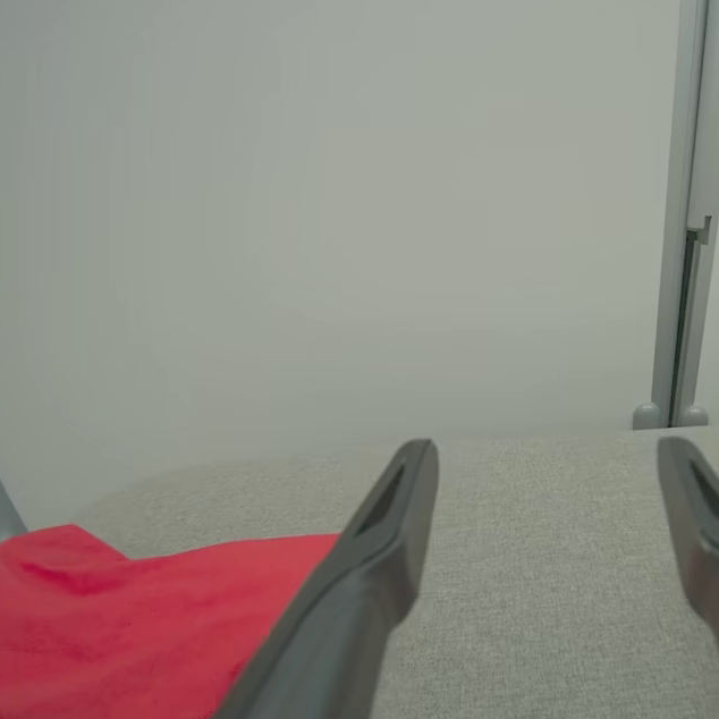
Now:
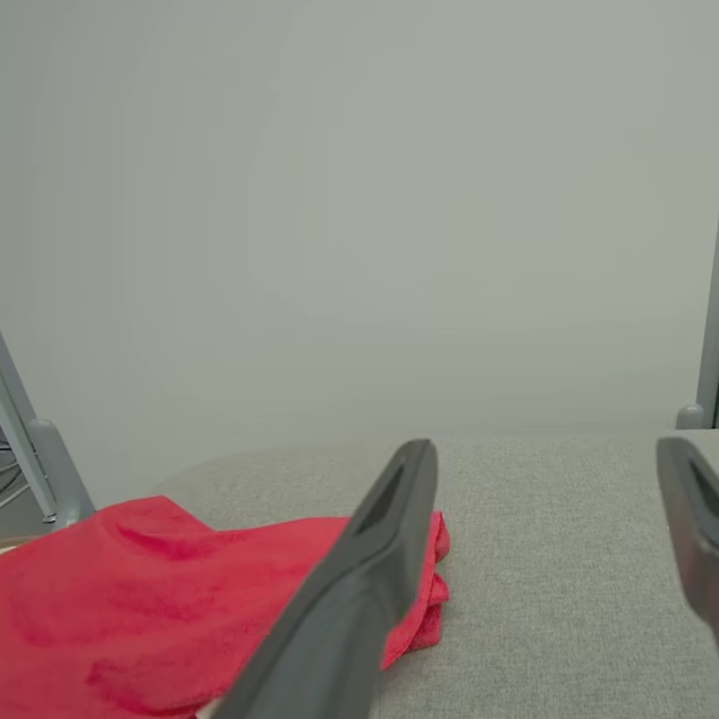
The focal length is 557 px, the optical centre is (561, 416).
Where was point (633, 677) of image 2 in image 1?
[572, 694]
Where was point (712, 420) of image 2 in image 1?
[668, 418]
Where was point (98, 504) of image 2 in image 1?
[32, 529]
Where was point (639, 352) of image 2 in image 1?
[592, 352]
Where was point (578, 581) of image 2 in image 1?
[519, 594]
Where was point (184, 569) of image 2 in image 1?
[87, 605]
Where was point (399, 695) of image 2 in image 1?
out of view
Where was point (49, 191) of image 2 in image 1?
out of view
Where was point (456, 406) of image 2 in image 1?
[408, 413]
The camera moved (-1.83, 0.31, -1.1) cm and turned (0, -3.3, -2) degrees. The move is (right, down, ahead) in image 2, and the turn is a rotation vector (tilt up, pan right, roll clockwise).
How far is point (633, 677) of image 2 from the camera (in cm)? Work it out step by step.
Match in image 1: (572, 694)
Lens distortion: small
With the camera's turn undone = (572, 694) rotated by (0, 3.3, 2) degrees = (594, 695)
Shift in x = 594 − 633 = -39 px
Pixels from centre = 594 − 561 = 33 px
Depth = (focal length × move right − pixels from centre × move ahead) ÷ shift = (557 × (-1.83) − 33 × (-1.1)) ÷ (-39) = (-1019.31 − (-36.3)) ÷ (-39) = -983.01 ÷ (-39) = 25.2 cm
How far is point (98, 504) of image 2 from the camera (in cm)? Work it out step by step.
Match in image 1: (32, 529)
Lens distortion: too large to triangulate
Depth ≈ 86.4 cm
